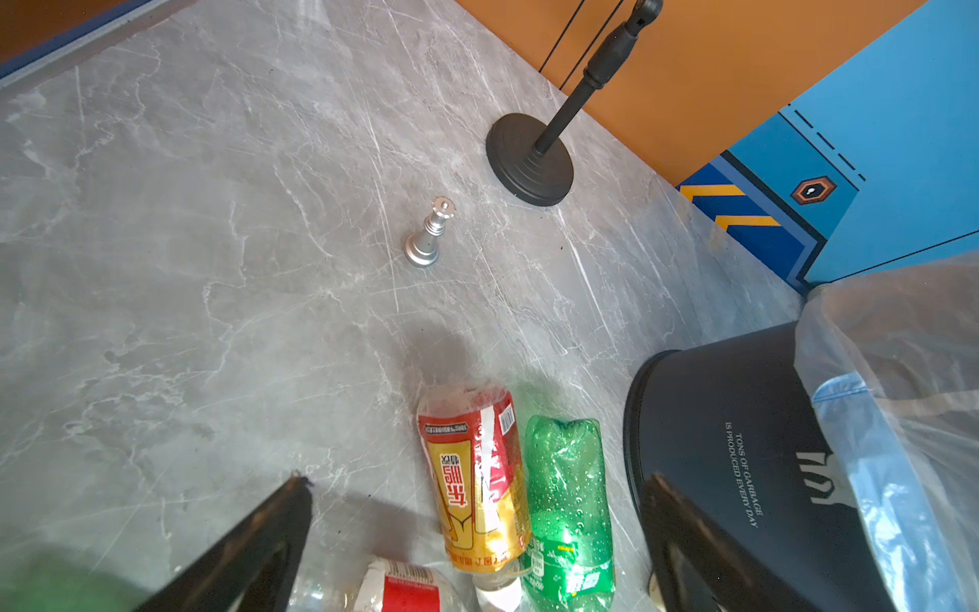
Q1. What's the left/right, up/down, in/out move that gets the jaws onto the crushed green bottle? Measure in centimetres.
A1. right by 6.0 cm; down by 15.8 cm; forward by 5.7 cm

